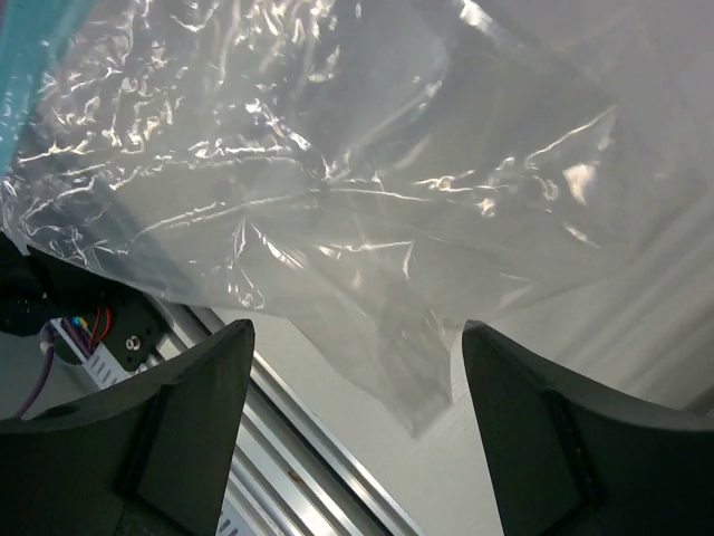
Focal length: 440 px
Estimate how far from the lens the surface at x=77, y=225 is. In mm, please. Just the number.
432
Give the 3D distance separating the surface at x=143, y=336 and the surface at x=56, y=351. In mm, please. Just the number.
138
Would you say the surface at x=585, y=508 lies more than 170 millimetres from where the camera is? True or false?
false
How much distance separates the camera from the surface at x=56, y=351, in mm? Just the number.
485
